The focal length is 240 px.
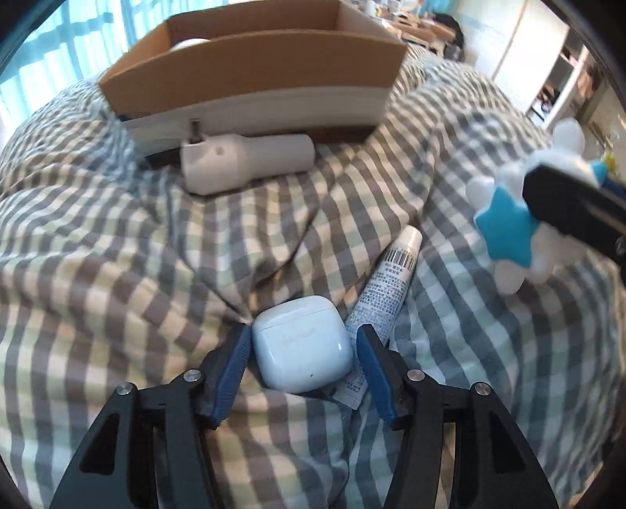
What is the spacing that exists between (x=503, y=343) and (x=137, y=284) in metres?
0.161

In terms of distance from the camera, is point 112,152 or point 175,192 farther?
point 112,152

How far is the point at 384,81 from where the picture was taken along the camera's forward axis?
5.29 inches

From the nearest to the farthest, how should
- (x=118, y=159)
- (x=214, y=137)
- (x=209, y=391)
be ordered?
(x=209, y=391), (x=214, y=137), (x=118, y=159)

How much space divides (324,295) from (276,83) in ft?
0.467

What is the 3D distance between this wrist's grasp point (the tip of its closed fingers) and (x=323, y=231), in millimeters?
59

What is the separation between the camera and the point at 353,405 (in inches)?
4.07

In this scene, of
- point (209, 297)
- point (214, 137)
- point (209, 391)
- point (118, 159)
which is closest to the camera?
point (209, 391)

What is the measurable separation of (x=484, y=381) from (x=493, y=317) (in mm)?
29

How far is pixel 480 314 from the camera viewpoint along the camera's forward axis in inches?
3.39

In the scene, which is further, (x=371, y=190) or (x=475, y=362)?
(x=371, y=190)

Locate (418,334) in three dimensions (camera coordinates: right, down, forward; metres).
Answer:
(0.056, 0.032, 0.105)

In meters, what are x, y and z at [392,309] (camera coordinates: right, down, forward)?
(0.047, 0.022, 0.121)

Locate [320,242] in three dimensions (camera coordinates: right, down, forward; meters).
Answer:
(0.010, -0.015, 0.140)

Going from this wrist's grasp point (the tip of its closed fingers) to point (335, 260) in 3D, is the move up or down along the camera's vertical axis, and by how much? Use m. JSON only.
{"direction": "up", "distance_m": 0.039}

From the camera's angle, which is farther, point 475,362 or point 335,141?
point 335,141

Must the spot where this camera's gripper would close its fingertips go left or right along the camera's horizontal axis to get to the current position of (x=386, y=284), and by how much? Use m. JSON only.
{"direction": "right", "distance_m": 0.045}

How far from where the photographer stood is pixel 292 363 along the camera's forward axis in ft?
0.336

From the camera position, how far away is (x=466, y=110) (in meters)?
0.149

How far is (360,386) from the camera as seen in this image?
106 mm

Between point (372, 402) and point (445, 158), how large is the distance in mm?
184

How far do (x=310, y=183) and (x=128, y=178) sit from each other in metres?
0.153

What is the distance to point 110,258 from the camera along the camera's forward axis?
0.084 m

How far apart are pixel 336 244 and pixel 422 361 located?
0.082 m

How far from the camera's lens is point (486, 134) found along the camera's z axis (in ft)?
0.438

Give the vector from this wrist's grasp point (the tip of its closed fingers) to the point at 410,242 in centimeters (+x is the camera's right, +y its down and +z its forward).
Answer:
(6.6, -5.1, 0.7)

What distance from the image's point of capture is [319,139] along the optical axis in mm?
189
